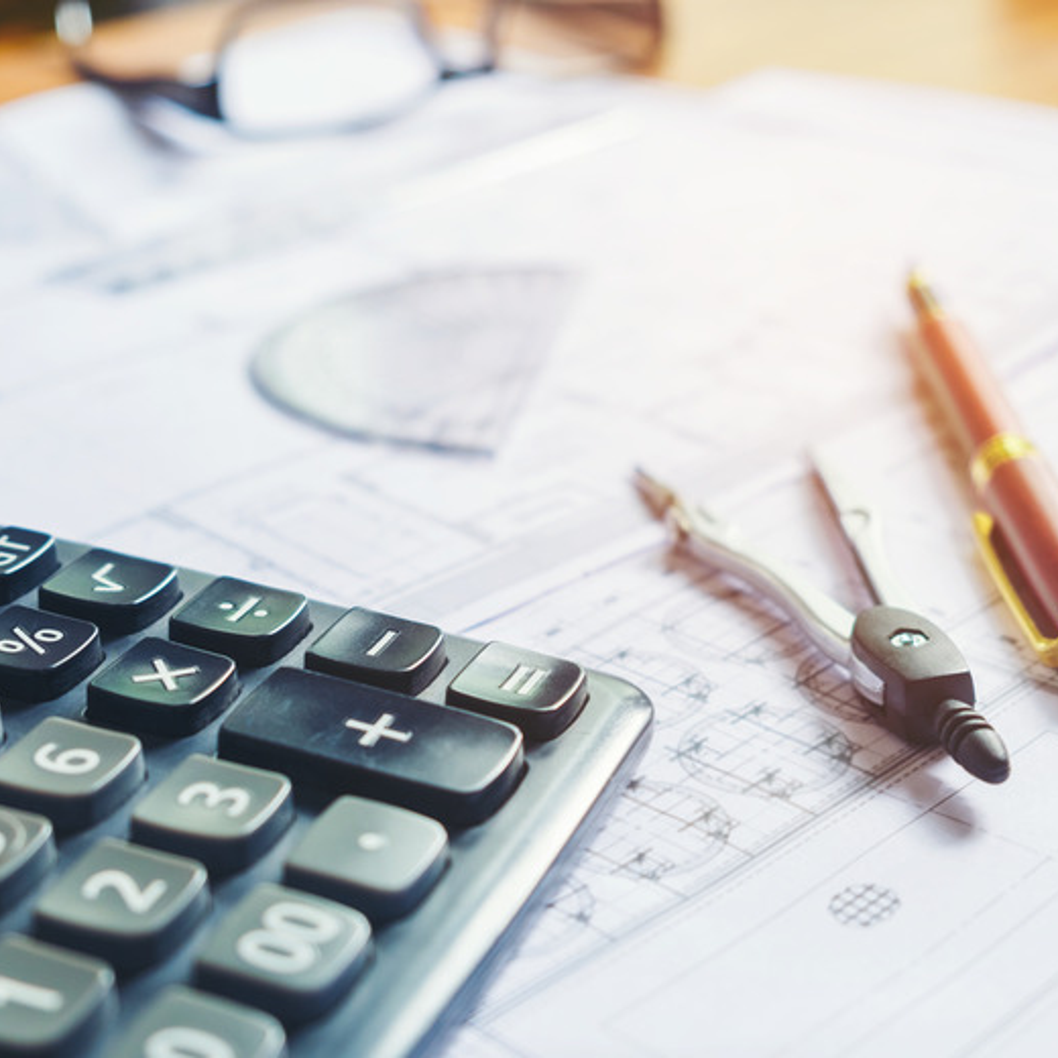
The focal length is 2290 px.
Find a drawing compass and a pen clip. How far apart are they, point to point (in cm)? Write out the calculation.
Drawing compass: at (861, 637), depth ≈ 37.7 cm
Pen clip: at (1016, 599), depth ≈ 40.2 cm
Offset across the image ≈ 3.1 cm
Depth offset = 40.2 - 37.7 = 2.5 cm
Distance = sqrt(offset across the image^2 + depth offset^2) = sqrt(3.1^2 + 2.5^2) = 4.0 cm
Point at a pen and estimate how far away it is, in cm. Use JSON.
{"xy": [1022, 509], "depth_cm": 41.5}
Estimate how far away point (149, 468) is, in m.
0.470
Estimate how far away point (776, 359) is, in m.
0.517
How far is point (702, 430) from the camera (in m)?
0.482
